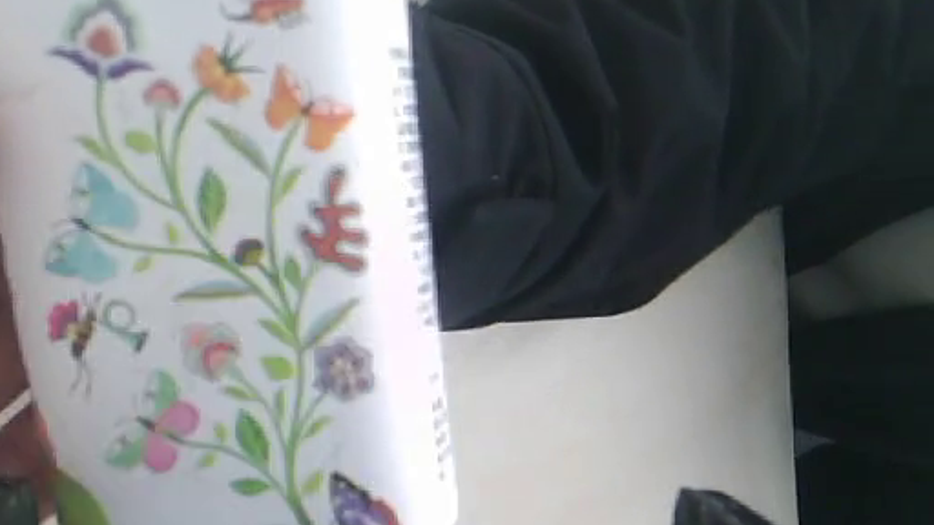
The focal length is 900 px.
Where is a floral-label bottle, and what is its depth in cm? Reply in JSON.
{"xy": [252, 332], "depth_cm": 10.9}
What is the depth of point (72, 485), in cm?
11.6
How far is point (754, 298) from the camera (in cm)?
56.8
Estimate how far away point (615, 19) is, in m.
0.281
